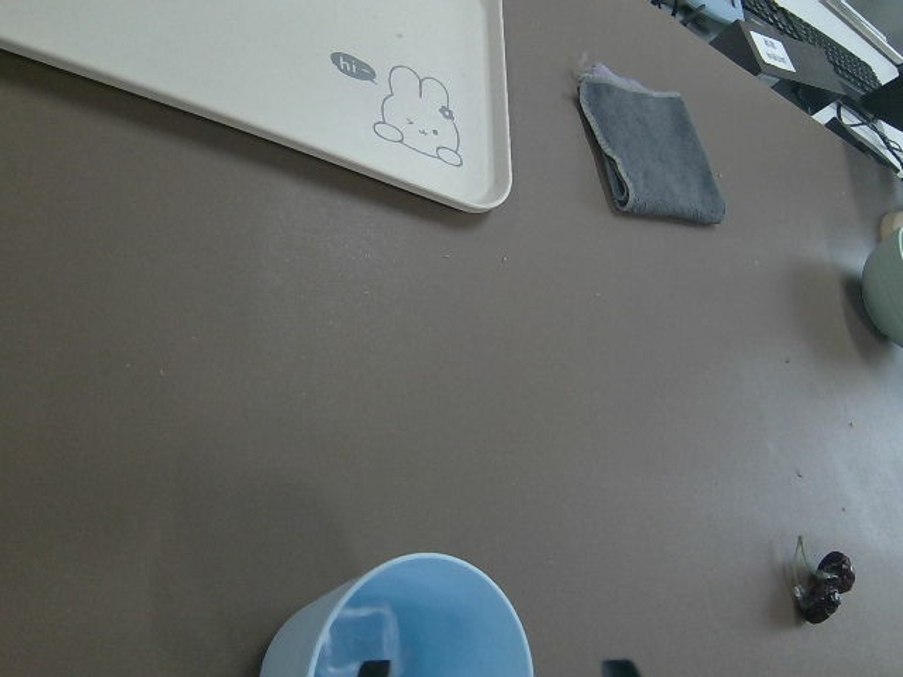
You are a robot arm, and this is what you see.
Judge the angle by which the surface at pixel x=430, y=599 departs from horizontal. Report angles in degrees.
87
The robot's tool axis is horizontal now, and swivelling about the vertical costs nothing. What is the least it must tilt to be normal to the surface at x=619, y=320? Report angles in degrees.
90
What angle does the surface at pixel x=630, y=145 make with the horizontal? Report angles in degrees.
2
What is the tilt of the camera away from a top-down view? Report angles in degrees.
39
